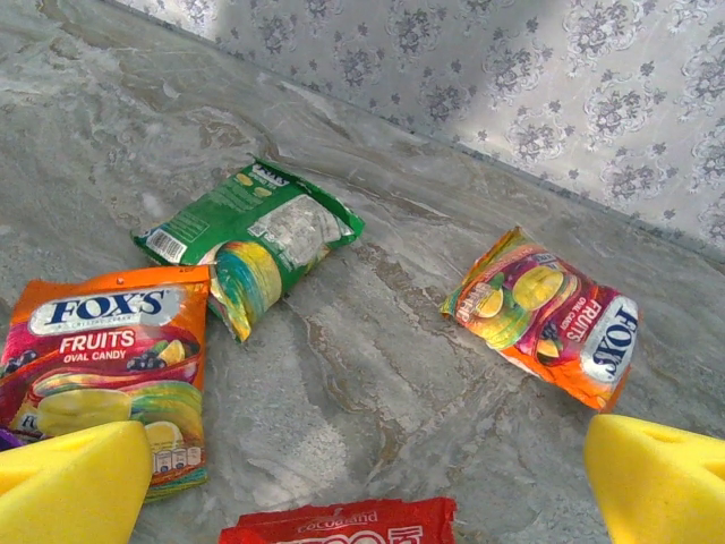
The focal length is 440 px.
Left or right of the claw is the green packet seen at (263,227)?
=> left
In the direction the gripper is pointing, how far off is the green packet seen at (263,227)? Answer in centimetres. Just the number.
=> 26.5
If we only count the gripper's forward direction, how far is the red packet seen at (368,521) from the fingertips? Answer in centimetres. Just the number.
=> 8.3
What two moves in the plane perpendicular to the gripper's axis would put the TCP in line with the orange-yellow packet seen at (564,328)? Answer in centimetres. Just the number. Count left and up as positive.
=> (-16.2, -12.1)
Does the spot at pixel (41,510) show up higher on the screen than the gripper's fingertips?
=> no
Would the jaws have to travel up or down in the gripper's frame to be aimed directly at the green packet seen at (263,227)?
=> down
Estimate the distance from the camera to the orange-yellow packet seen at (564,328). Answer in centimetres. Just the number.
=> 35.7
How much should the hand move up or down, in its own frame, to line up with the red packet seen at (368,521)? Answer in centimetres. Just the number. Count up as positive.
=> -14.4
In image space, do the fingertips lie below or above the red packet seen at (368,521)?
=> above
